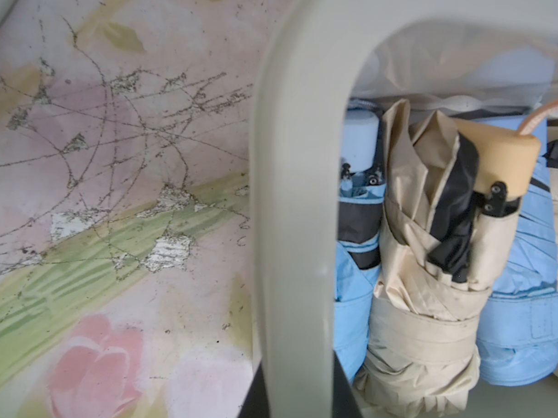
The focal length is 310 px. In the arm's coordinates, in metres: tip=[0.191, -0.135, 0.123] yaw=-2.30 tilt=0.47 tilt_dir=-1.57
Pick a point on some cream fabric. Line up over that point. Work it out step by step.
Cream fabric: pixel (419, 373)
Spot straight below the gripper: (237, 249)
Gap right in the image: about 0.084 m
Gap up in the image: about -0.054 m
Image right, in the arm's axes = (cos(yaw), sin(yaw)) = (cos(-2.30), sin(-2.30)) = (-0.666, -0.746)
Image up, in the arm's axes = (-sin(yaw), cos(yaw)) = (0.746, -0.666)
Move = gap right * image right + gap up * image up = 0.084 * (-0.666, -0.746) + (-0.054) * (0.746, -0.666) = (-0.096, -0.027) m
New position = tip + move = (0.191, -0.135) + (-0.096, -0.027) = (0.095, -0.162) m
Distance to move = sqrt((-0.096)^2 + (-0.027)^2) = 0.100 m
Already lined up (within 0.02 m)? 0.100 >= 0.02, so no
